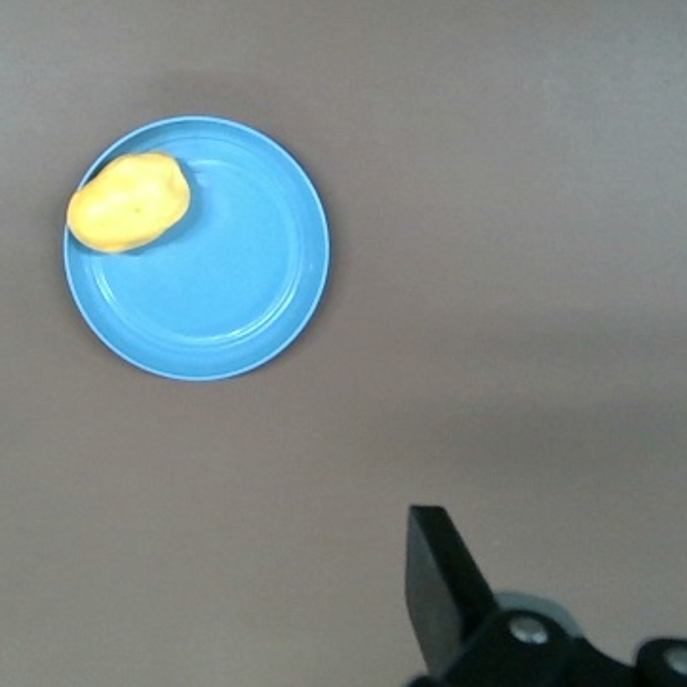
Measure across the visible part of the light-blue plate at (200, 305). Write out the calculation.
True size ≈ 20.2 cm
Edges: (65, 248), (328, 248)
Size in the image = 328 - 65 = 263 px
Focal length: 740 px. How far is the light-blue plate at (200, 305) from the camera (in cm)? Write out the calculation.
Distance from the camera = focal length * true size / size in the image = 740 * 20.2 / 263 = 56.8 cm
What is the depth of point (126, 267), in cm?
57.5
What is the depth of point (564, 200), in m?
0.57
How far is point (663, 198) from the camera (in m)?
0.57
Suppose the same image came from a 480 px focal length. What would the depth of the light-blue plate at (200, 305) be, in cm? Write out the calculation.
Distance from the camera = focal length * true size / size in the image = 480 * 20.2 / 263 = 36.9 cm
